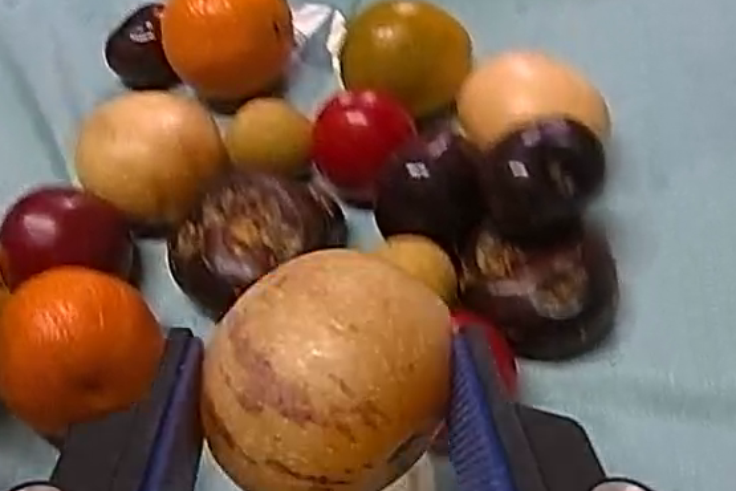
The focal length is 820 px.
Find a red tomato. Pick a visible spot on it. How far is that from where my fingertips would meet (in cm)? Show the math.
Where the fingertips would meet: at (338, 369), depth ≈ 12.9 cm
Red tomato: at (360, 130), depth ≈ 23.1 cm
Forward = object depth - fingertip depth = 23.1 - 12.9 = 10.2 cm
Right of the fingertips ≈ 0.7 cm
Down from the fingertips ≈ -4.0 cm
Total distance = sqrt(forward^2 + right^2 + down^2) = sqrt(10.2^2 + 0.7^2 + (-4.0)^2) = 11.0 cm
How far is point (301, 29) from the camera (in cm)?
31.1
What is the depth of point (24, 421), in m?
0.190
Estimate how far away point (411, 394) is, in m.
0.103
